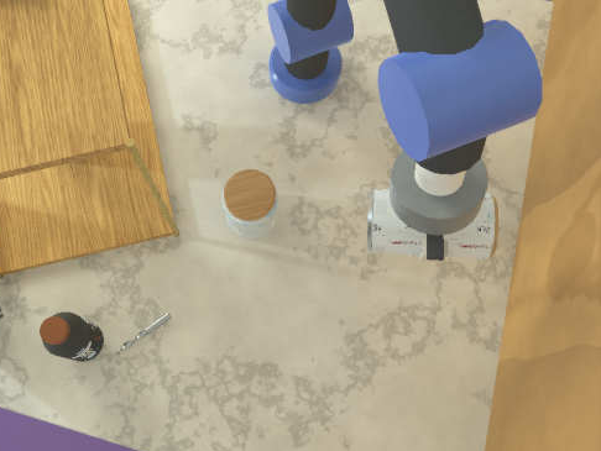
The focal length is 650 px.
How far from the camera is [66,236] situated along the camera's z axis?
841 mm

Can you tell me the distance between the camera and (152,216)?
85.4cm

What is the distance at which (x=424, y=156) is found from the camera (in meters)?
0.467

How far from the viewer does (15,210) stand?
0.847 meters

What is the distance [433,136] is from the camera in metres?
0.448

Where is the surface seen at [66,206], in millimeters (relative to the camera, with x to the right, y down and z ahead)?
(-317, -25, 852)

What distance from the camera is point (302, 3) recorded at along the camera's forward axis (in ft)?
2.403

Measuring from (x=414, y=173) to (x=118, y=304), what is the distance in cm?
44.3

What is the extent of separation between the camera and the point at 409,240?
65.6cm

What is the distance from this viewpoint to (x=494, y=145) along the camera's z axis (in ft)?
3.018

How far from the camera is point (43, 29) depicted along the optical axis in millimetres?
584

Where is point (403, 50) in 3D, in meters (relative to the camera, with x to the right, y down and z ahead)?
(0.073, -0.125, 0.467)

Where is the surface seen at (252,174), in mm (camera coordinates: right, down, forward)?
(-58, -62, 790)

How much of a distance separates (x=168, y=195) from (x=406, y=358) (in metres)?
0.373
